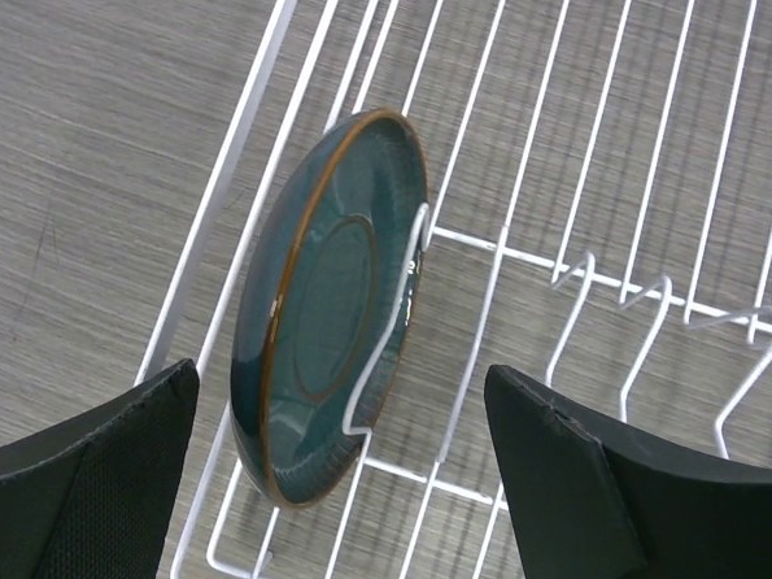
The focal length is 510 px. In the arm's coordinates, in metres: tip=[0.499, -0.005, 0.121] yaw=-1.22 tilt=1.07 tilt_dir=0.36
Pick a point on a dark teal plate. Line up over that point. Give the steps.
Dark teal plate: at (328, 258)
Where the gripper would land: (348, 386)
Offset right in the image ≈ -0.006 m
Offset up in the image ≈ 0.041 m
Image right, in the arm's axes = (cos(yaw), sin(yaw)) = (cos(-1.22), sin(-1.22)) = (0.344, -0.939)
Image up, in the arm's axes = (-sin(yaw), cos(yaw)) = (0.939, 0.344)
Move = offset right × image right + offset up × image up = -0.006 × (0.344, -0.939) + 0.041 × (0.939, 0.344) = (0.036, 0.020) m
New position = tip + move = (0.499, -0.005) + (0.036, 0.020) = (0.535, 0.015) m
Length of the move = √(0.036² + 0.020²) = 0.041 m
Lined up already (within 0.02 m)? 0.041 ≥ 0.02, so no
